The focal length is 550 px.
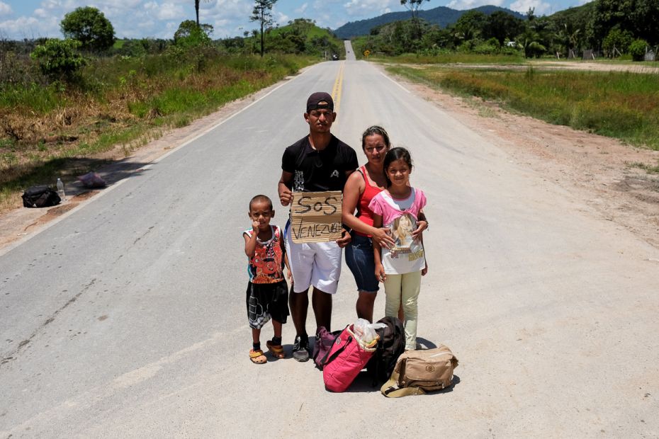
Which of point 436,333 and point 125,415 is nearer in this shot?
point 125,415

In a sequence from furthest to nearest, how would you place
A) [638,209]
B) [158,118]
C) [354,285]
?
[158,118] > [638,209] > [354,285]

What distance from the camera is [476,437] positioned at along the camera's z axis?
10.7 ft

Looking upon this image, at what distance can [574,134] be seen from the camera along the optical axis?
50.2 feet

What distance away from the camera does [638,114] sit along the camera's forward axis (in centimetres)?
1586

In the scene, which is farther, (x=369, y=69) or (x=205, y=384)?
(x=369, y=69)

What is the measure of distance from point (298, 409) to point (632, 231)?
18.0 feet

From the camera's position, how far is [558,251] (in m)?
6.27

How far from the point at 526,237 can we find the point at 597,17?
73779 millimetres

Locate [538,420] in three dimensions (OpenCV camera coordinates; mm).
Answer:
(1290, 1238, 3381)

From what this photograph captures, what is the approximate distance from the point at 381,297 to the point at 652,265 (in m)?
2.98

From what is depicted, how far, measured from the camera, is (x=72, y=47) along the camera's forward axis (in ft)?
67.3

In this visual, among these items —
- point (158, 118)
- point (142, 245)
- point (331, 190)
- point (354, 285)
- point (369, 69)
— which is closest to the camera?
point (331, 190)

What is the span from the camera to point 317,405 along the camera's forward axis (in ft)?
11.9

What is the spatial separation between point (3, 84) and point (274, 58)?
29.4 meters

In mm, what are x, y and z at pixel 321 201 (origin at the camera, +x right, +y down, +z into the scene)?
(-56, -125, 3797)

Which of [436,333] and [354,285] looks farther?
[354,285]

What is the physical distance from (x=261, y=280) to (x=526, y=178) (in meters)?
7.24

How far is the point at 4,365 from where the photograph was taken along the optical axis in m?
4.21

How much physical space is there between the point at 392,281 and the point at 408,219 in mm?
481

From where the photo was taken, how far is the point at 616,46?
63.4 m

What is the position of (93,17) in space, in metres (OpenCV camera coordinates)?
(-33.95, -29.06, 78.81)

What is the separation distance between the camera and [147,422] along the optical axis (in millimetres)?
3461
